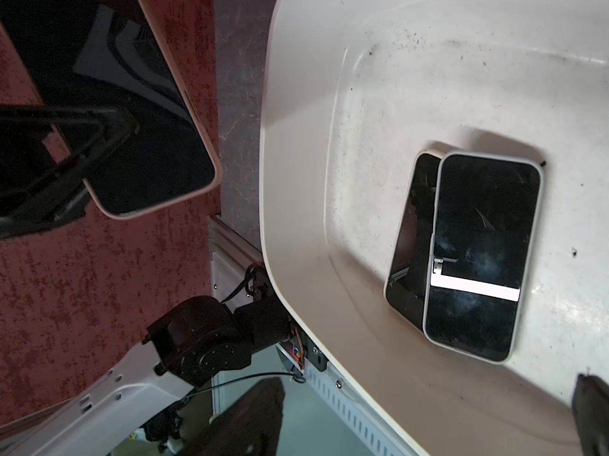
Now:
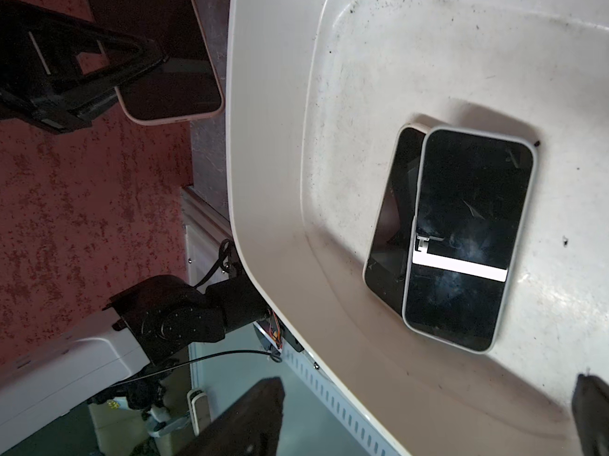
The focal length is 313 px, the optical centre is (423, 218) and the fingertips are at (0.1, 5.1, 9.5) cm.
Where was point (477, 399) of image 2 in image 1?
[497, 409]
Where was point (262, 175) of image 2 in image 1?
[290, 202]
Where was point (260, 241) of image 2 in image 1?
[288, 264]
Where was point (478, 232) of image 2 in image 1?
[492, 247]
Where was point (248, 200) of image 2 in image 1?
[276, 226]
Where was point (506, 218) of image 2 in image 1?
[517, 231]
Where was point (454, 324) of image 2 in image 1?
[473, 335]
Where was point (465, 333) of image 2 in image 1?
[483, 345]
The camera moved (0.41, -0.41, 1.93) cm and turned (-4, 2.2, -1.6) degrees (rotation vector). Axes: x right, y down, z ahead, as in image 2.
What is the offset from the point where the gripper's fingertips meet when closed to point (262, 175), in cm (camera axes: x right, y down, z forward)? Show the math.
In image 1: (290, 202)
Lens distortion: small, but non-square pixels can throw off triangulation
Depth ≈ 29.4 cm
Right of the camera ≈ -15.2 cm
Down from the camera ≈ -3.8 cm
Offset = (right, down, depth) - fingertips = (-15.2, -3.8, 29.4) - (0.1, 5.1, 9.5) = (-15.3, -8.9, 19.9) cm
Between the fingers? no
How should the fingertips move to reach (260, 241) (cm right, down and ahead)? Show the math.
In image 1: (288, 264)
Lens distortion: small
Without the rotation = (288, 264) rotated by (4, -2.2, 1.6) degrees = (274, 238)
Parallax in x = 274 - 260 = 14 px
Pixels from centre = 274 - 423 = -149 px
Depth = (focal length · move right - pixels from centre · move ahead) / parallax = (313 · 0.41 - (-149) · 1.93) / 14 = (128.33 - (-287.57)) / 14 = 415.9 / 14 = 29.7 cm
Right of the camera ≈ -15.5 cm
Down from the camera ≈ 2.0 cm
Offset = (right, down, depth) - fingertips = (-15.5, 2.0, 29.7) - (0.1, 5.1, 9.5) = (-15.6, -3.1, 20.2) cm
Between the fingers? no
